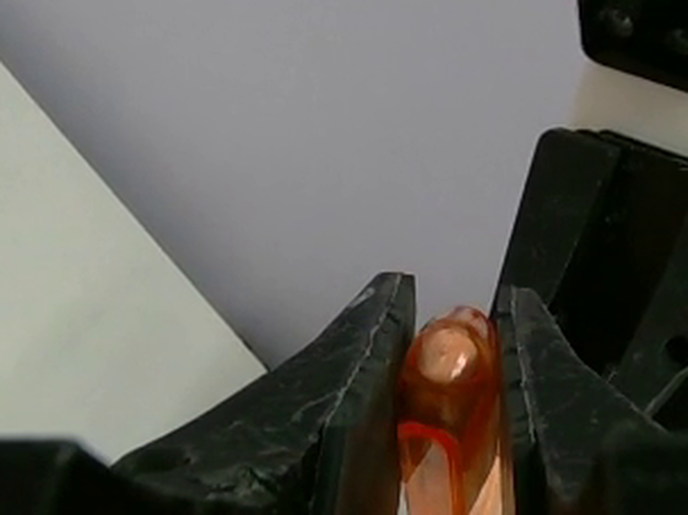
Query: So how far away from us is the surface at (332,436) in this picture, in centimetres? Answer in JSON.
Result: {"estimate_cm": 8}
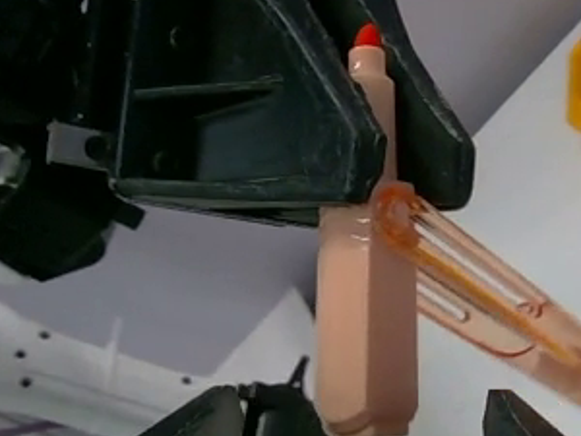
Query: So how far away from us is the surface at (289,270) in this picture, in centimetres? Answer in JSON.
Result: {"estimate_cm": 87}
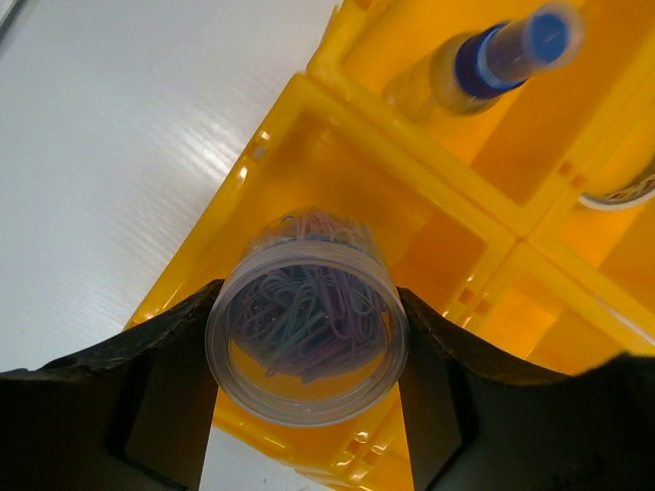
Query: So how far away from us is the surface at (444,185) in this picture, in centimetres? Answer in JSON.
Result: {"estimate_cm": 17}
